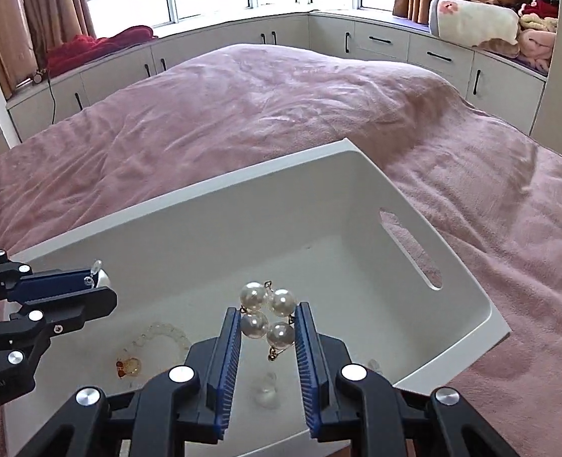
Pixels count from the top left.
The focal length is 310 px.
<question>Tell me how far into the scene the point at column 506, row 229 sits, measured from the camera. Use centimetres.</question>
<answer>Roughly 31.3 cm</answer>
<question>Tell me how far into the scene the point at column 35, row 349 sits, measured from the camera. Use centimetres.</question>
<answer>Roughly 9.4 cm</answer>
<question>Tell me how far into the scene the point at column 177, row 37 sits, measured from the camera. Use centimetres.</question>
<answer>Roughly 121.5 cm</answer>
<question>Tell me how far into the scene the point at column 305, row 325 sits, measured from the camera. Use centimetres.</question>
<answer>Roughly 10.7 cm</answer>
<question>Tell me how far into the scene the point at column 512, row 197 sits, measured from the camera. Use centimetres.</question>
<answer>Roughly 35.3 cm</answer>
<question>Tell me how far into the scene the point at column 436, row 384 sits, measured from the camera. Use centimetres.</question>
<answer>Roughly 11.7 cm</answer>
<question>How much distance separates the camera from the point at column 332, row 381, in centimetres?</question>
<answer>Roughly 7.9 cm</answer>
